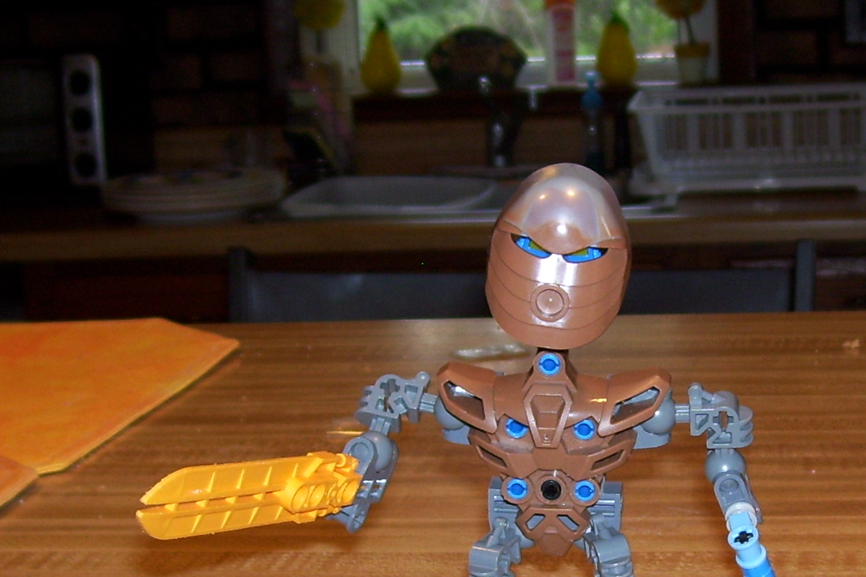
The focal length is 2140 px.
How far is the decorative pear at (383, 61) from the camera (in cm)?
354.6
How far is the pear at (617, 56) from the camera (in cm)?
349.3
